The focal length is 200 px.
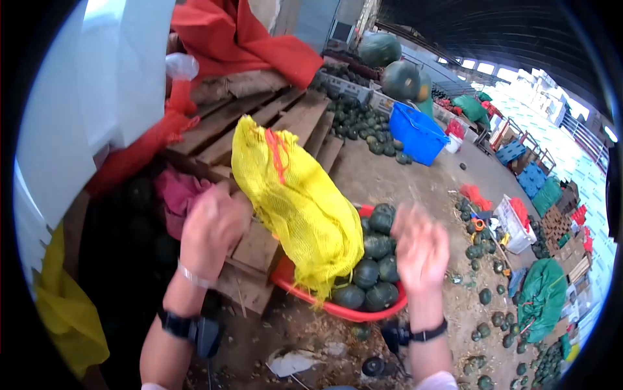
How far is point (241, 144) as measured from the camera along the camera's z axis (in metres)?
0.481

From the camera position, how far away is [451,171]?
1.723 m

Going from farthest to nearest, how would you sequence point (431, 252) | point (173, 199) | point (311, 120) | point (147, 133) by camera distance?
point (311, 120)
point (147, 133)
point (173, 199)
point (431, 252)

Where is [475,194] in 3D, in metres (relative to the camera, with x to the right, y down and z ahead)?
(1.371, 0.031, 1.353)

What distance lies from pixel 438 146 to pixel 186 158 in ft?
6.008

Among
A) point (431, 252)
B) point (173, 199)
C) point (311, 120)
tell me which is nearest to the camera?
point (431, 252)

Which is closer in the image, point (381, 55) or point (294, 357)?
point (381, 55)

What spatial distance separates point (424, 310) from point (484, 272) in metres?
1.201

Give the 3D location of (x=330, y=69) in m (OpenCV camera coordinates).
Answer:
(0.130, -1.421, 2.034)

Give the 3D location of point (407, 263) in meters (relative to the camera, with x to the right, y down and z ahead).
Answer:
(0.134, 0.109, 0.267)

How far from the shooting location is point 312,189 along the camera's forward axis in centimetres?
52.4

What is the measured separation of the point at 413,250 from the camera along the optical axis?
0.272 m

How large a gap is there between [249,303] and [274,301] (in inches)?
5.86

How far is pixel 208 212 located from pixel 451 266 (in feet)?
3.925

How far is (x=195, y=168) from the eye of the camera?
47.7 centimetres

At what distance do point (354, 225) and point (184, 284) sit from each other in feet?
1.275

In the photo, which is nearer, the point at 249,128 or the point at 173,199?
the point at 173,199

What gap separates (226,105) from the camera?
71.8cm

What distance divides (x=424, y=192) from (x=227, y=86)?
1382 millimetres

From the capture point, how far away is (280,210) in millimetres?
490

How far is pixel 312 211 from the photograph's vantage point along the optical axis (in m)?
0.502

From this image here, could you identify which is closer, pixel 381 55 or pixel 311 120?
pixel 381 55

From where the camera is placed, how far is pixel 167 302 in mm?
177
